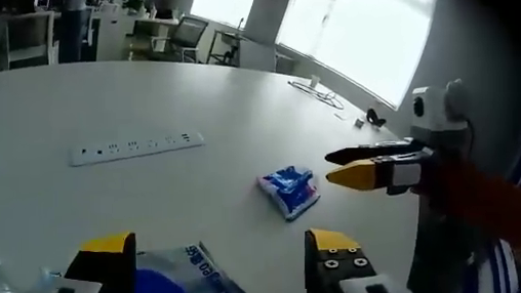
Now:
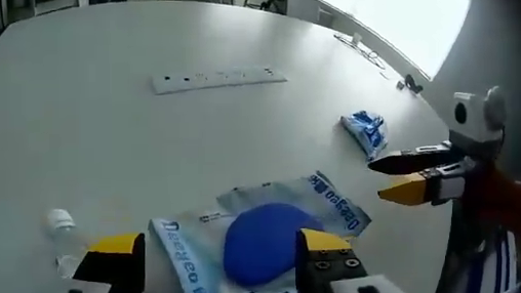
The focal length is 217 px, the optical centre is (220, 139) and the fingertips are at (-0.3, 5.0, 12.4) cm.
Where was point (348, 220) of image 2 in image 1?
[218, 292]
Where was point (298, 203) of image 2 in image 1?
[169, 272]
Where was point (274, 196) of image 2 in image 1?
[147, 263]
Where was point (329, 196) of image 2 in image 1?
[203, 268]
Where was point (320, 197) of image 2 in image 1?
[194, 268]
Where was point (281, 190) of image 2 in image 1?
[155, 258]
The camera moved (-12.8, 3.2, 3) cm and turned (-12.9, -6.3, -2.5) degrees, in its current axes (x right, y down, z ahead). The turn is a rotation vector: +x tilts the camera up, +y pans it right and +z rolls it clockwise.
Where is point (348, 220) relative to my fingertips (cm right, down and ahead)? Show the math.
Match in image 1: (218, 292)
Lens distortion: too large to triangulate
Estimated depth ~ 19.9 cm
Right of the camera ~ 14.3 cm
Down from the camera ~ 9.1 cm
Offset = (right, down, depth) - fingertips = (14.3, 9.1, 19.9) - (-0.3, 5.0, 12.4) = (14.6, 4.1, 7.5) cm
Between the fingers? no
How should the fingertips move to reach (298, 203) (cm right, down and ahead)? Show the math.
Match in image 1: (169, 272)
Lens distortion: too large to triangulate
Estimated depth ~ 22.1 cm
Right of the camera ~ 8.7 cm
Down from the camera ~ 7.1 cm
Offset = (right, down, depth) - fingertips = (8.7, 7.1, 22.1) - (-0.3, 5.0, 12.4) = (9.0, 2.1, 9.7) cm
Between the fingers? no
